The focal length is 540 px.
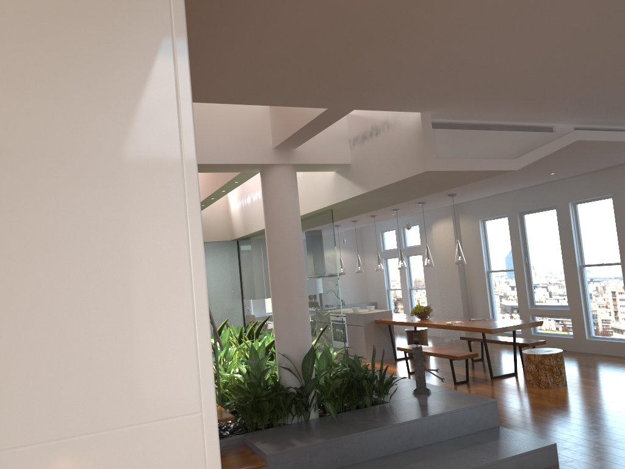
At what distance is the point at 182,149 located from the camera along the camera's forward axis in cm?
116

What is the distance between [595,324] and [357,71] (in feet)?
22.9

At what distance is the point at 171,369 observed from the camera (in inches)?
43.5

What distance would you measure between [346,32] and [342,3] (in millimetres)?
281

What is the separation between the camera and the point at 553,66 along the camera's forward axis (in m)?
3.28

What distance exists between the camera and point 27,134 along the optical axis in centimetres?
104

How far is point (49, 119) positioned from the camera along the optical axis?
106 centimetres

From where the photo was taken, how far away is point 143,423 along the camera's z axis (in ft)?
3.52

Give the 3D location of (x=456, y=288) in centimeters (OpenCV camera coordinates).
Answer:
(290, 108, 1087)

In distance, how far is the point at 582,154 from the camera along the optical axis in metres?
5.37

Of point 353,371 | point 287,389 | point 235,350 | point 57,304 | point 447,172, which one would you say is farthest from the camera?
point 235,350

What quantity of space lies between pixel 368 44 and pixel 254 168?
7.55 feet

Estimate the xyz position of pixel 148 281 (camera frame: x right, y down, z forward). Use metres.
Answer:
(-0.33, 0.10, 1.11)

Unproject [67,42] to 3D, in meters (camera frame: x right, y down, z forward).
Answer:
(-0.49, -0.39, 1.09)

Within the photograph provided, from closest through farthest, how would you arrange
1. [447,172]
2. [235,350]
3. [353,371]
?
[447,172] → [353,371] → [235,350]

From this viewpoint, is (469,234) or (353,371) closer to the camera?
(353,371)

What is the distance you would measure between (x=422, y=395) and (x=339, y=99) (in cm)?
296

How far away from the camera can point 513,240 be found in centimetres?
959

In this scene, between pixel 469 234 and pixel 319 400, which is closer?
pixel 319 400

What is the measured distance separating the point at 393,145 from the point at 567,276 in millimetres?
5586

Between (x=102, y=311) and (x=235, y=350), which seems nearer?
(x=102, y=311)

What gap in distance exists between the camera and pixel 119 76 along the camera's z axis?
3.69 feet

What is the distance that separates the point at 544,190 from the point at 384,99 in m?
6.24
